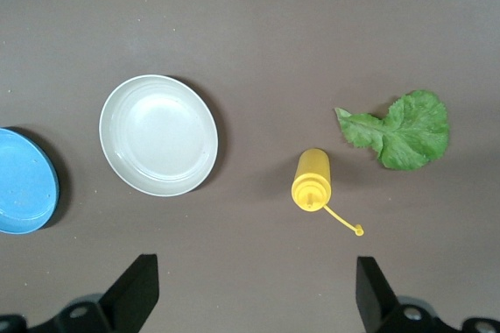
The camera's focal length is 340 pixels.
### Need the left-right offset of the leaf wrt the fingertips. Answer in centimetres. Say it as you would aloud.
right: twenty centimetres

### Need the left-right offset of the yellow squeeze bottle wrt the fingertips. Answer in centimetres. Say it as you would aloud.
right: five centimetres

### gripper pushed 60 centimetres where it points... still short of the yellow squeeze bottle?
no

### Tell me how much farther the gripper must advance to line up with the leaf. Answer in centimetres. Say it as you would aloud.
thirty-four centimetres

